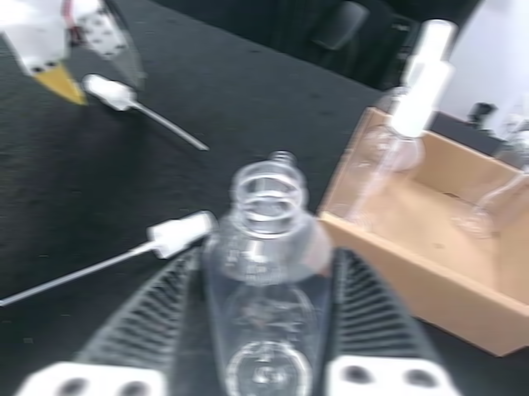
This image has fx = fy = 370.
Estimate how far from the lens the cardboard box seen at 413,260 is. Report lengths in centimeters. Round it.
24 centimeters
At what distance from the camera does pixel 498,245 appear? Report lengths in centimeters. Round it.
33 centimeters
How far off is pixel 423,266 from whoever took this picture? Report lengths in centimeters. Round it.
24 centimeters
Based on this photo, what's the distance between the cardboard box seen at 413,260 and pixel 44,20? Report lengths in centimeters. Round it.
28 centimeters
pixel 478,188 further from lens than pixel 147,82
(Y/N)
N
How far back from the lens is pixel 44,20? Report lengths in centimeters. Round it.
24 centimeters
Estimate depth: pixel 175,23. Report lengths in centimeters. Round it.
48 centimeters
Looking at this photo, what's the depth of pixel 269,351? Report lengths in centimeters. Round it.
12 centimeters
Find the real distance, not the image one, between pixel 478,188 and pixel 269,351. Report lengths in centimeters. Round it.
30 centimeters
